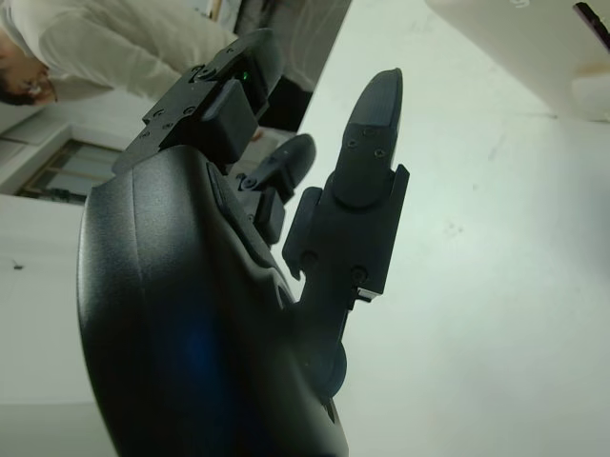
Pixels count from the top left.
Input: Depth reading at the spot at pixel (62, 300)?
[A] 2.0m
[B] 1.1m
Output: A
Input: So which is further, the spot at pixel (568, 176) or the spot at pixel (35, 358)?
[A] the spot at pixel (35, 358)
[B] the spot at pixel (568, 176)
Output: A
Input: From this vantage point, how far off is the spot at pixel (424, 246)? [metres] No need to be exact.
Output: 0.3m
